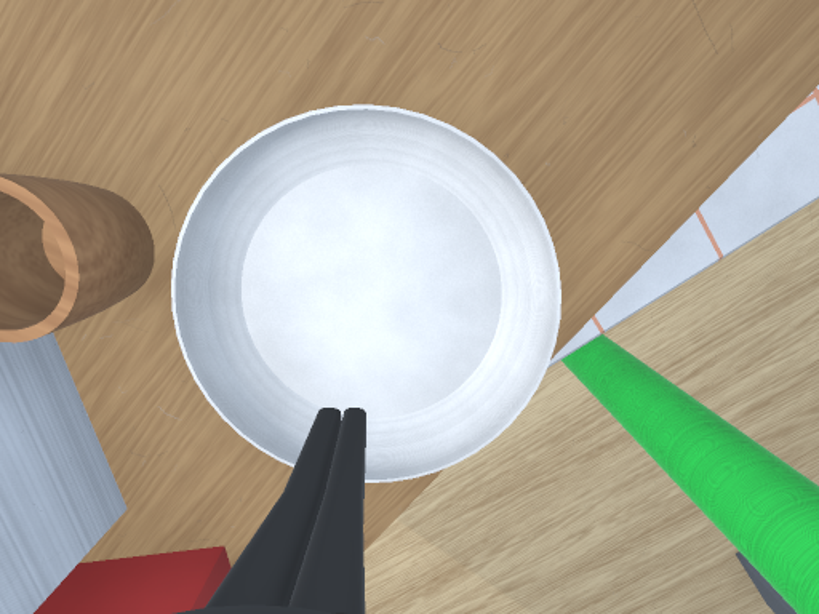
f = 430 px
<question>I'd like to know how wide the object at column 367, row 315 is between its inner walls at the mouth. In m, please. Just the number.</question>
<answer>0.14</answer>
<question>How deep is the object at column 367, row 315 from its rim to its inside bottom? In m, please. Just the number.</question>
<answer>0.02</answer>
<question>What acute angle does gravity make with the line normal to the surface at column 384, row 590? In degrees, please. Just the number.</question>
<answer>0</answer>
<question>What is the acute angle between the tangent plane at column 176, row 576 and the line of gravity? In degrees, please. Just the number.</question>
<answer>0</answer>
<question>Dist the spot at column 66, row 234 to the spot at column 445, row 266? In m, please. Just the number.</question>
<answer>0.13</answer>
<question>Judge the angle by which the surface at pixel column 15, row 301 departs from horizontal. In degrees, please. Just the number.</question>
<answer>88</answer>
